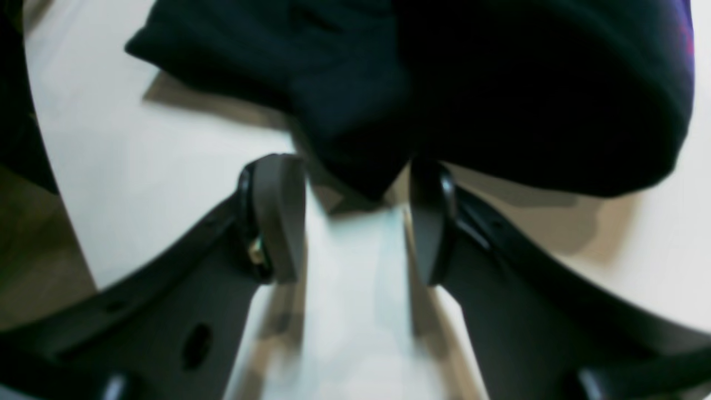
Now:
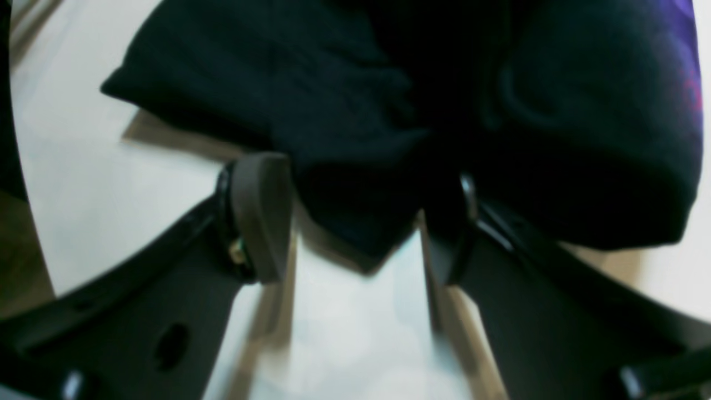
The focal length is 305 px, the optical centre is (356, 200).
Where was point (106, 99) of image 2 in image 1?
[130, 58]
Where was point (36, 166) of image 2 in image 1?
[63, 127]
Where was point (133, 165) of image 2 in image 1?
[160, 126]
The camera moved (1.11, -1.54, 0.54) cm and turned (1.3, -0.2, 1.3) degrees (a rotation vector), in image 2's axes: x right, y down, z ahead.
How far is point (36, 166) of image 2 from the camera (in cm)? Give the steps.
In image 1: (63, 127)
Lens distortion: small
With the camera's turn undone = (63, 127) rotated by (-1.3, 0.2, -1.3) degrees = (65, 141)
Disparity in x = 65 − 36 = 29 px
Pixels from centre = 65 − 356 = -291 px
Depth = (focal length × move right − pixels from centre × move ahead) / disparity = (305 × 1.11 − (-291) × 0.54) / 29 = (338.55 − (-157.14)) / 29 = 495.69 / 29 = 17.1 cm
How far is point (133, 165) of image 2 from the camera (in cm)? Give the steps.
In image 1: (160, 126)
Lens distortion: small
With the camera's turn undone = (160, 126) rotated by (-1.3, 0.2, -1.3) degrees = (161, 138)
Disparity in x = 161 − 133 = 28 px
Pixels from centre = 161 − 356 = -195 px
Depth = (focal length × move right − pixels from centre × move ahead) / disparity = (305 × 1.11 − (-195) × 0.54) / 28 = (338.55 − (-105.3)) / 28 = 443.85 / 28 = 15.9 cm
